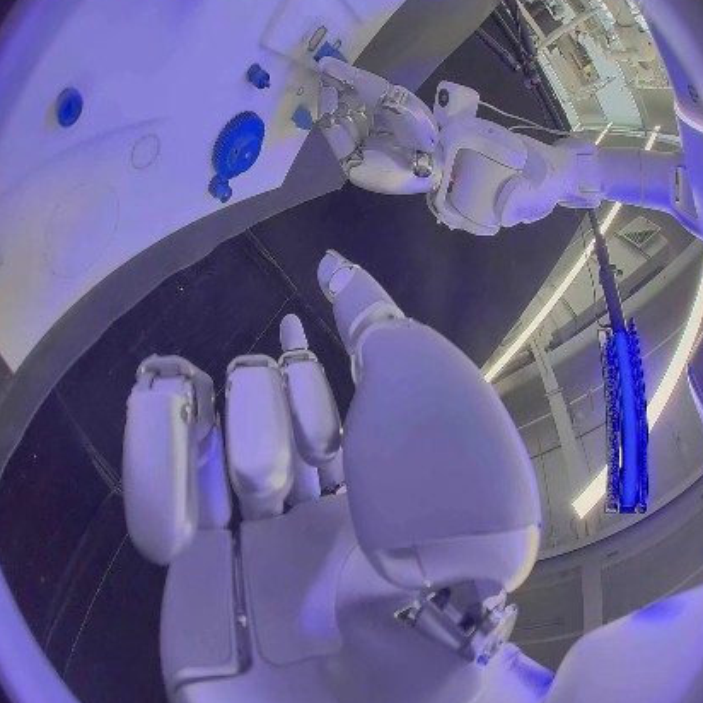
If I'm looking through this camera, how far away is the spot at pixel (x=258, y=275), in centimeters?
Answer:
I'd say 76.2 cm.
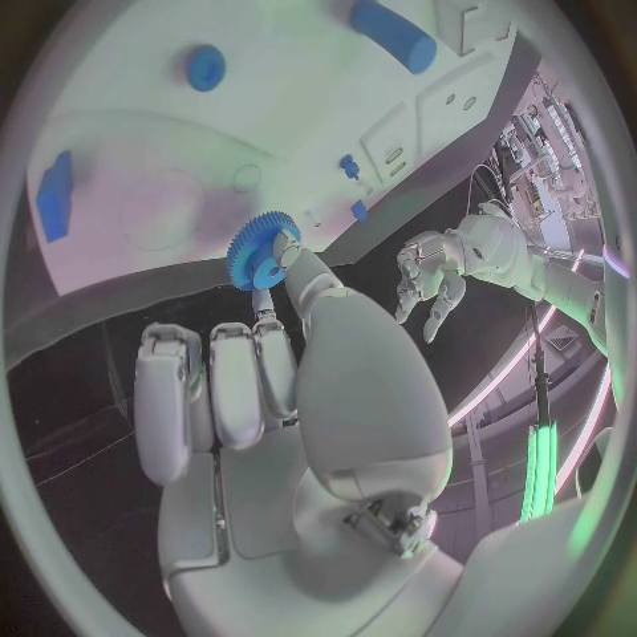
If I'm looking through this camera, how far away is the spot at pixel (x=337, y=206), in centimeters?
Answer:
I'd say 23.9 cm.
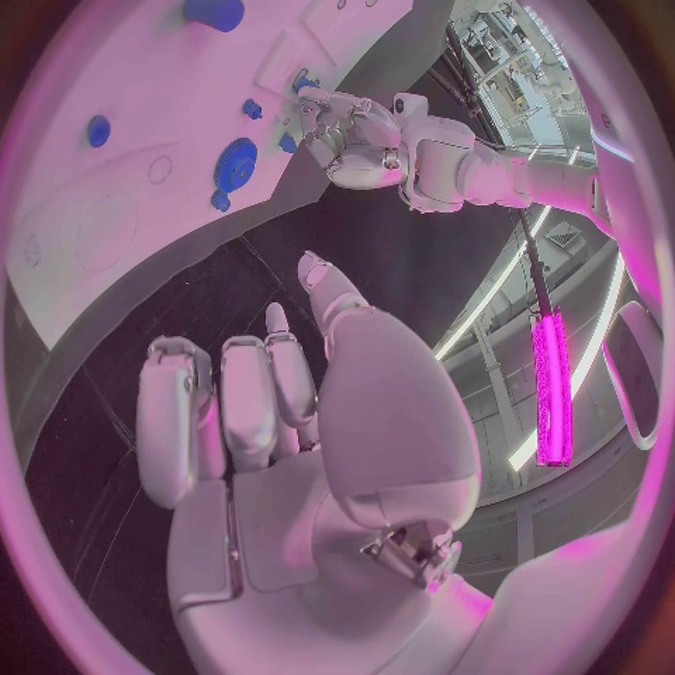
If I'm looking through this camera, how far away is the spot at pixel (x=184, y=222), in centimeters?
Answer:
I'd say 18.1 cm.
